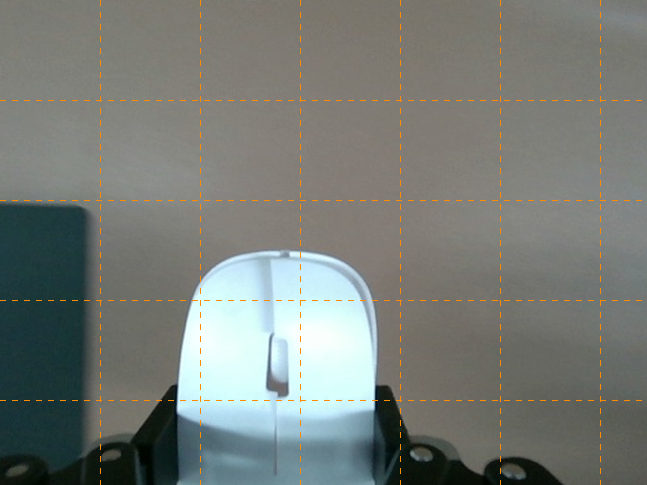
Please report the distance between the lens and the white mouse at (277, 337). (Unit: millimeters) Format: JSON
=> {"value_mm": 139}
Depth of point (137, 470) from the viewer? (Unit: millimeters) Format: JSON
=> {"value_mm": 106}
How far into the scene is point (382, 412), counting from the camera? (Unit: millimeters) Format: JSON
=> {"value_mm": 140}
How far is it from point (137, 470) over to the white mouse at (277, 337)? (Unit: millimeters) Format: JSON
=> {"value_mm": 49}
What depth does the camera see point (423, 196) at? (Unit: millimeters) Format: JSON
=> {"value_mm": 343}
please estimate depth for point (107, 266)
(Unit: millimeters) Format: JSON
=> {"value_mm": 357}
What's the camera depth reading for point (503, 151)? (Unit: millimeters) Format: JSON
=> {"value_mm": 339}
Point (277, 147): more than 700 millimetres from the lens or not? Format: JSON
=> {"value": false}
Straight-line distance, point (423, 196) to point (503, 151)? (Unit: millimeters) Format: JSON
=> {"value_mm": 63}
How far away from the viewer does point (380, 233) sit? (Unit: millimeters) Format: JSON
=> {"value_mm": 346}
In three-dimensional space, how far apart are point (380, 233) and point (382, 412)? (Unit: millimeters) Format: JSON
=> {"value_mm": 215}
